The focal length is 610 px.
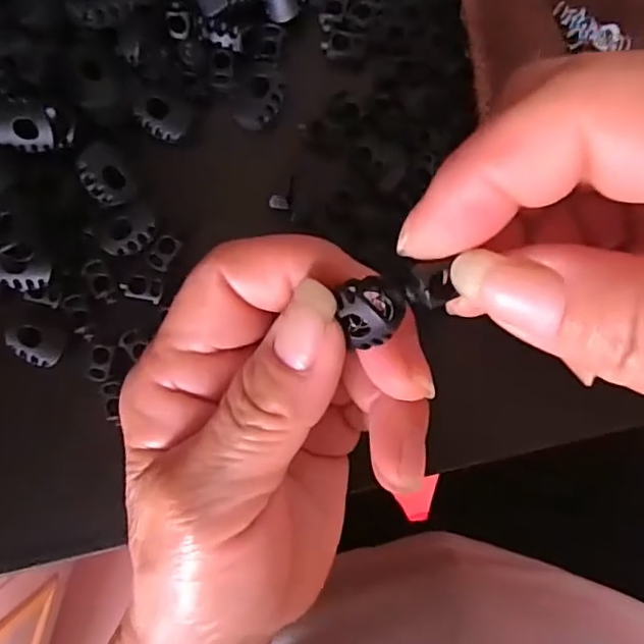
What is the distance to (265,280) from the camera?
0.495 feet

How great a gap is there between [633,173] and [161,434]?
0.397 ft

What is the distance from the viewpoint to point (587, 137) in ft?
0.319

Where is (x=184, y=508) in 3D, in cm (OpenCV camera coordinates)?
(-3.2, 4.3, 14.1)

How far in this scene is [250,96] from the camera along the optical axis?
21.0 centimetres

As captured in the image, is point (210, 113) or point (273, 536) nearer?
point (273, 536)

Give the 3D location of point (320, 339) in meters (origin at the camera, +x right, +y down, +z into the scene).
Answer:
(0.000, 0.004, 0.140)

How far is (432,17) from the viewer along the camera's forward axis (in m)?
0.210

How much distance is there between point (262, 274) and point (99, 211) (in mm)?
90

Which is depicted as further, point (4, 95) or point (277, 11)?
point (277, 11)

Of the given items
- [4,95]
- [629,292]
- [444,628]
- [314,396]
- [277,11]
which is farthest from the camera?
[444,628]

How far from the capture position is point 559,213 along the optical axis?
13.3 centimetres

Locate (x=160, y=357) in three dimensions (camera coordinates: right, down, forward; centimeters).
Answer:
(-4.1, 0.9, 15.7)

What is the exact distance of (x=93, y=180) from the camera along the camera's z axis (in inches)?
8.08

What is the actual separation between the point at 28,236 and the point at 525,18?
0.181 m

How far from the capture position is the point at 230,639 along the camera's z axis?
6.43 inches

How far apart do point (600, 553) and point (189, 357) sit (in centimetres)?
41.2

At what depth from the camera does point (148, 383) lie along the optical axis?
6.19 inches

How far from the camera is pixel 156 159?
214mm

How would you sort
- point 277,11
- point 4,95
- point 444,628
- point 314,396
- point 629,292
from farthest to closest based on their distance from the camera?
point 444,628 > point 277,11 > point 4,95 > point 314,396 > point 629,292

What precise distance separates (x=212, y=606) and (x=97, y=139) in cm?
15.1

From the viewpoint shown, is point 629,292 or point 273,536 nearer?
point 629,292
